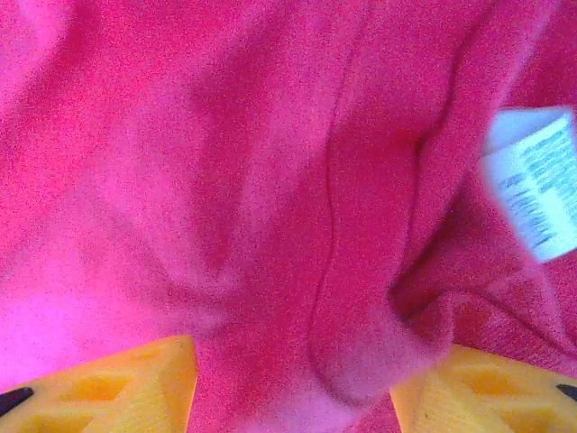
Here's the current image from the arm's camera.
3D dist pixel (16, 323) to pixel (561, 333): 6.7 inches
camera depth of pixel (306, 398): 3.9 inches
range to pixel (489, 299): 3.6 inches
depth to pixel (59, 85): 4.3 inches
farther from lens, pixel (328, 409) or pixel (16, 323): Pixel (16, 323)
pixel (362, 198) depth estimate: 3.9 inches
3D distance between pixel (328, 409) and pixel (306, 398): 0.3 inches
